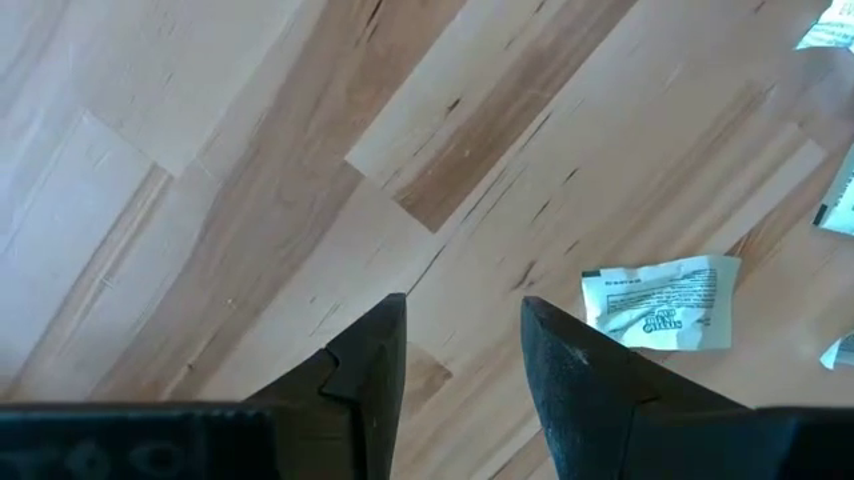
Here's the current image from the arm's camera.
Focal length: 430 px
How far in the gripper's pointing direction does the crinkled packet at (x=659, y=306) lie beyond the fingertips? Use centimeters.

5 centimeters.

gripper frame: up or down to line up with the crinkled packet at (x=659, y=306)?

Down.

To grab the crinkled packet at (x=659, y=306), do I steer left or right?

Right.

